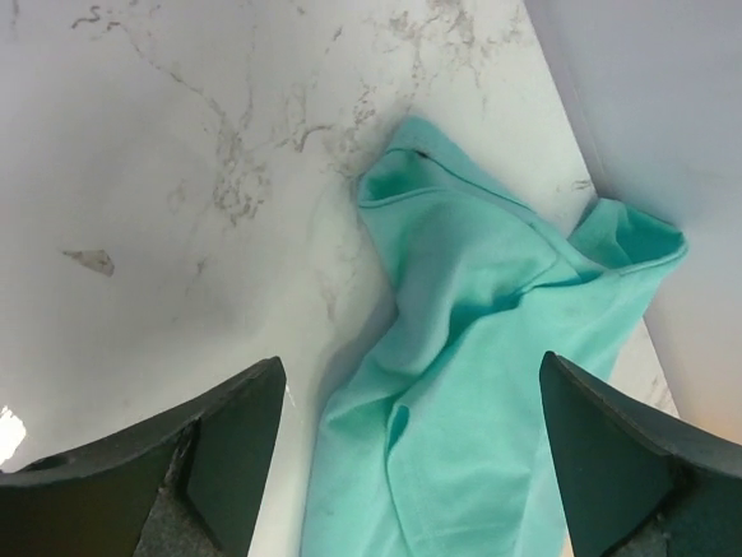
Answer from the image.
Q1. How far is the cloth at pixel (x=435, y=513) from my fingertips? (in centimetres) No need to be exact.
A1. 12 centimeters

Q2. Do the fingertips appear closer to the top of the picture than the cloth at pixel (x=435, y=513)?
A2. yes

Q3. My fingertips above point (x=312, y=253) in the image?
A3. no

